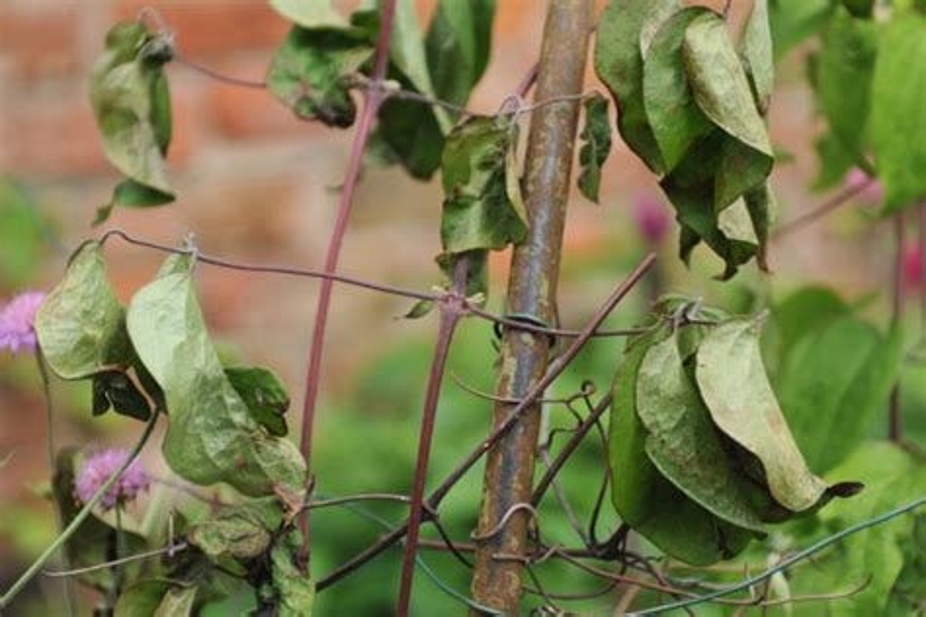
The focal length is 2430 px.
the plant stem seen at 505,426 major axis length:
173 millimeters
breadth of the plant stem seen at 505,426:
5 millimeters
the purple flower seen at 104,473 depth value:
967 millimeters
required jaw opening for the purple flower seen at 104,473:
29 millimeters
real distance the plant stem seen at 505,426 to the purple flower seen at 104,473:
173 millimeters
